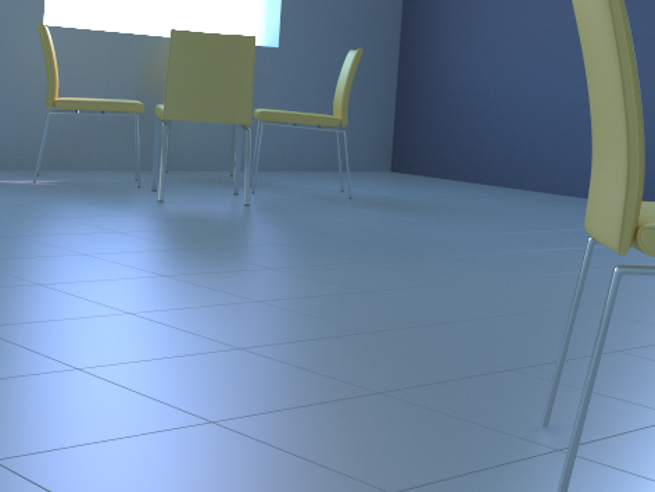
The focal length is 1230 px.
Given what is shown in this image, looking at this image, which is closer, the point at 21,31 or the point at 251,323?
the point at 251,323

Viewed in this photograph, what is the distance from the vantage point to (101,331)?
250 centimetres

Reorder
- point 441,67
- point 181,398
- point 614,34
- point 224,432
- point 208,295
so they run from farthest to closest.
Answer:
1. point 441,67
2. point 208,295
3. point 181,398
4. point 224,432
5. point 614,34

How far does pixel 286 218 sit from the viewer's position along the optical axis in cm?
473

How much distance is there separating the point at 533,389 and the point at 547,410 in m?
0.27

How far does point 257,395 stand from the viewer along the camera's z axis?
2.07 metres

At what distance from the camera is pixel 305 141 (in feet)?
24.0

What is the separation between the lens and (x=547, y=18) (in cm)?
682

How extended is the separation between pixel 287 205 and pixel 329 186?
1092 millimetres

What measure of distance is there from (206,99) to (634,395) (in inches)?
124

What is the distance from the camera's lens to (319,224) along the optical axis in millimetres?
4616

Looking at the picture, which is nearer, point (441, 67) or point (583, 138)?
point (583, 138)

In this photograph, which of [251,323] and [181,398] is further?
[251,323]

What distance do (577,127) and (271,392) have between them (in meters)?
4.92

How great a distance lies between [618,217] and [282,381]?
2.63 feet

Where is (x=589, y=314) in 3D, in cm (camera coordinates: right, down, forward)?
(65, 17, 302)

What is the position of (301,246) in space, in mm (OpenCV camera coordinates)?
(-80, 1, 3958)

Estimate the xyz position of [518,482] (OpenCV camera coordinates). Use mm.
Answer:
(261, 322, 1678)

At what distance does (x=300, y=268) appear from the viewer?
3485mm

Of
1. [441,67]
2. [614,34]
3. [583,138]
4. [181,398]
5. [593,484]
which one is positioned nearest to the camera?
[614,34]

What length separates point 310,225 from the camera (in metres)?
4.55

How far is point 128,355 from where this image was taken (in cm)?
231

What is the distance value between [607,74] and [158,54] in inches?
204
